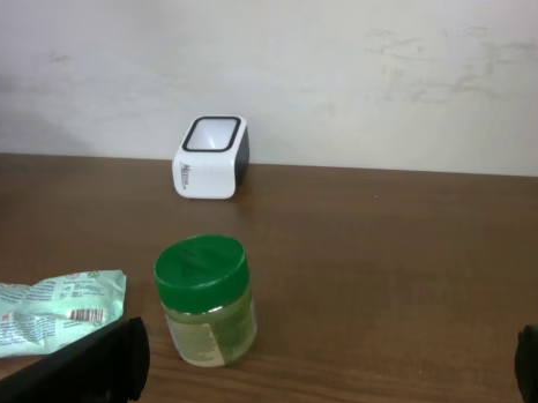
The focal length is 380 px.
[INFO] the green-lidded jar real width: 2.3 inches.
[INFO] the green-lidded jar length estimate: 4.0 inches.
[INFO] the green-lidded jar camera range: 10.3 inches.
